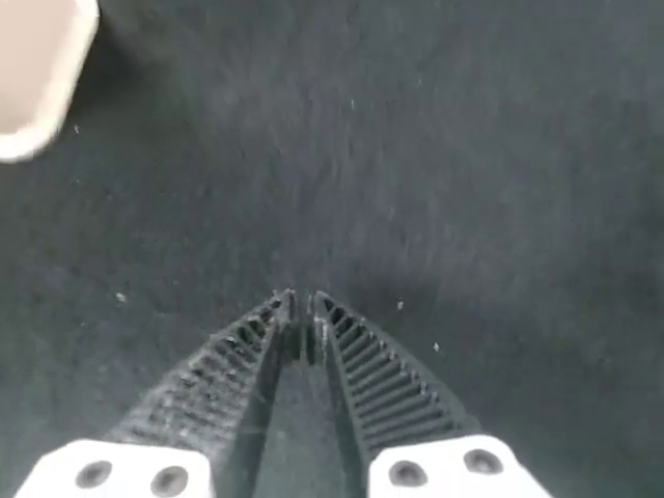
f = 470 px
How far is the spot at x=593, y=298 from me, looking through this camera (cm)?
About 15 centimeters.
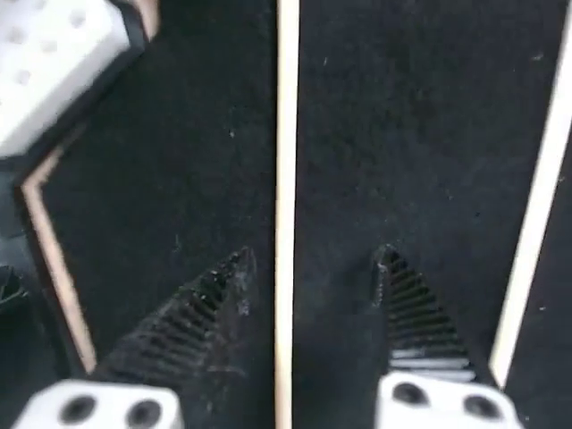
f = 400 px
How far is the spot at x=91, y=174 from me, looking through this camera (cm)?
About 13 centimeters.
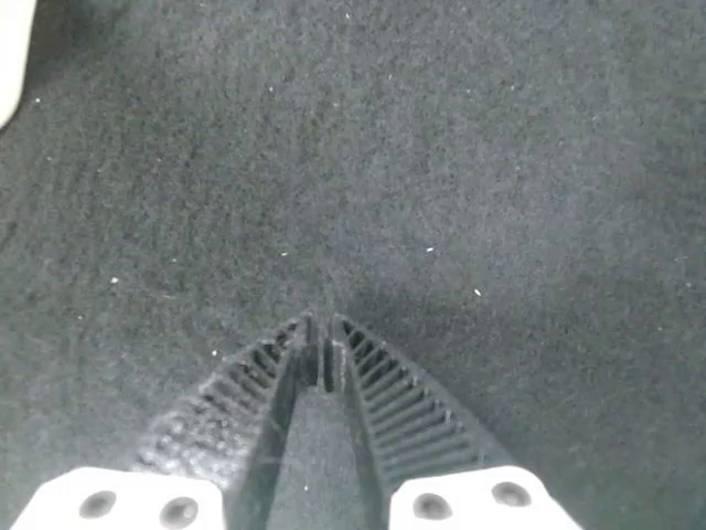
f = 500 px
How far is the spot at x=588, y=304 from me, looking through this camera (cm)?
About 13 centimeters.
